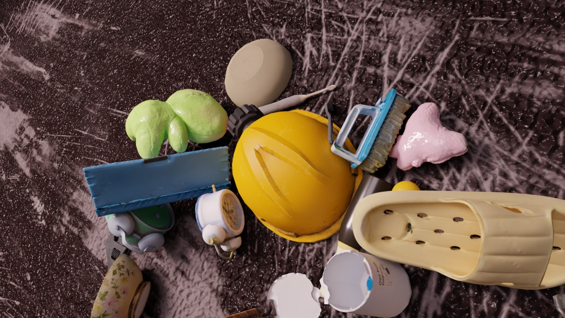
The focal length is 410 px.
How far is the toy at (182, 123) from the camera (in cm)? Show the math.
Edge pixels: (128, 137), (223, 108)
True size across the view ≈ 19.2 cm
Apparent size = √((223 − 128)² + (137 − 108)²) = 99 px
Distance from the camera = focal length × true size / apparent size = 410 × 19.2 / 99 = 79.5 cm
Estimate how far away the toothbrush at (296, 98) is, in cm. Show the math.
Edge pixels: (261, 111), (336, 86)
True size across the view ≈ 14.5 cm
Apparent size = √((336 − 261)² + (111 − 86)²) = 79 px
Distance from the camera = focal length × true size / apparent size = 410 × 14.5 / 79 = 75.3 cm
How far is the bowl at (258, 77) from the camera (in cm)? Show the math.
Edge pixels: (259, 39), (259, 106)
True size across the view ≈ 13.3 cm
Apparent size = 106 − 39 = 67 px
Distance from the camera = focal length × true size / apparent size = 410 × 13.3 / 67 = 81.4 cm
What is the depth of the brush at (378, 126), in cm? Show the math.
Edge pixels: (395, 88), (352, 168)
True size across the view ≈ 13.2 cm
Apparent size = √((395 − 352)² + (168 − 88)²) = 91 px
Distance from the camera = focal length × true size / apparent size = 410 × 13.2 / 91 = 59.5 cm
